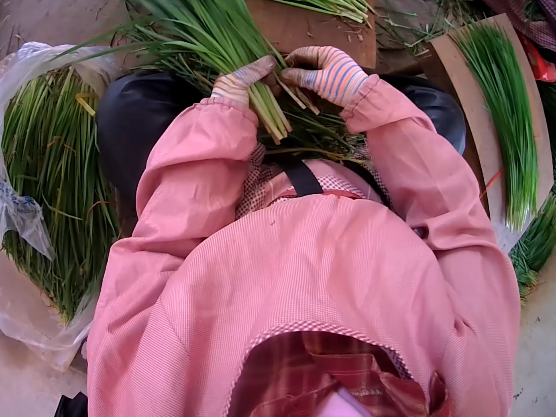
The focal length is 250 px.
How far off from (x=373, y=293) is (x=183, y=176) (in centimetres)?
22.9

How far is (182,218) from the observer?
251 millimetres

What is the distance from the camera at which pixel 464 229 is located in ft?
0.66

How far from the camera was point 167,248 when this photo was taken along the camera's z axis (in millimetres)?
251

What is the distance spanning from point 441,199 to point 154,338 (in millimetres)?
294

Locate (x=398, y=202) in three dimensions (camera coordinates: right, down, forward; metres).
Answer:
(0.162, -0.009, 0.303)

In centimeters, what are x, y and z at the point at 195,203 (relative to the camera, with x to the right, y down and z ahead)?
(-9.0, -0.6, 26.1)

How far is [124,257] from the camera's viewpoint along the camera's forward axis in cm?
23.3

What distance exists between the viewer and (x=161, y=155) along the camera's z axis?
249mm

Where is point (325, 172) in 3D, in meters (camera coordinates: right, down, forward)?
(0.063, -0.048, 0.321)

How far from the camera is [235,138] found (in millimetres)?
271

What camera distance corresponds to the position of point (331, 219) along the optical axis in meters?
0.21

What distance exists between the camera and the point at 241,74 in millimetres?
261

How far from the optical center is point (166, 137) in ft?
0.86
